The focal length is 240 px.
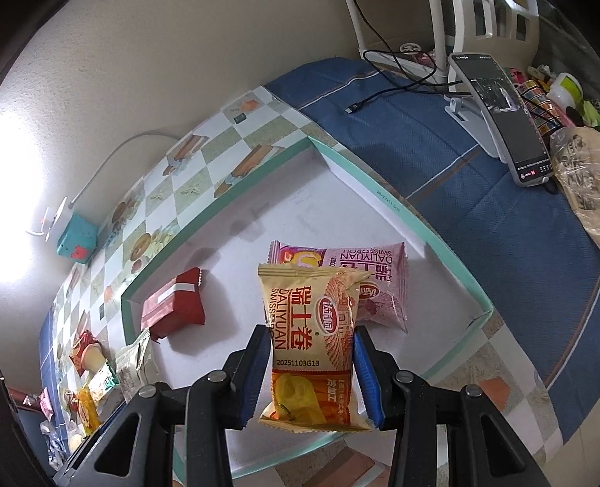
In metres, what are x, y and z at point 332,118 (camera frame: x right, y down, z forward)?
(0.041, -0.167, 0.286)

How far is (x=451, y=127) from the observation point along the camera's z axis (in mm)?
225

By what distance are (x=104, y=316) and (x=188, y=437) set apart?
375 millimetres

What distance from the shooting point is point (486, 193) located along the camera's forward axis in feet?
0.580

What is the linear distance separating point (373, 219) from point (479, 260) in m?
0.099

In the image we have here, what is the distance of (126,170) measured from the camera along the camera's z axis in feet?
1.261

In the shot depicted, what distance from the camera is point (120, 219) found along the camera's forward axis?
37.7 cm

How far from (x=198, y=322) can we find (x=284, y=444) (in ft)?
0.441

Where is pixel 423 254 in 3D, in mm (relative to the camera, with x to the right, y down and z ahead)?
(97, 7, 170)

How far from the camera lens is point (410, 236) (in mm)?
179

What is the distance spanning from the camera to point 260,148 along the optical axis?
29.8cm

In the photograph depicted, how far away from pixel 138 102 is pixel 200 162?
201mm

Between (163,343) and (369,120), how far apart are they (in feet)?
1.162

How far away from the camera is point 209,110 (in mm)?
403

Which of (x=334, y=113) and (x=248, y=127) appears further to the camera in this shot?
(x=248, y=127)

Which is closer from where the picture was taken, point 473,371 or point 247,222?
point 473,371

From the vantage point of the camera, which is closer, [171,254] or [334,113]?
[171,254]

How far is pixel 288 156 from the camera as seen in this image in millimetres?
240

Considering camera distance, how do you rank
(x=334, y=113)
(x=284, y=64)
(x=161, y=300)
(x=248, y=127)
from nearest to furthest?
(x=161, y=300) → (x=334, y=113) → (x=248, y=127) → (x=284, y=64)

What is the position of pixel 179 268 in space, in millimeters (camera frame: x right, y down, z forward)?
(-137, 26, 248)

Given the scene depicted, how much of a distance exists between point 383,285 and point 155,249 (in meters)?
0.291

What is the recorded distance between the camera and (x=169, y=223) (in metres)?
0.297

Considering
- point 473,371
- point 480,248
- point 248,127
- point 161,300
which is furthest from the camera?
point 248,127
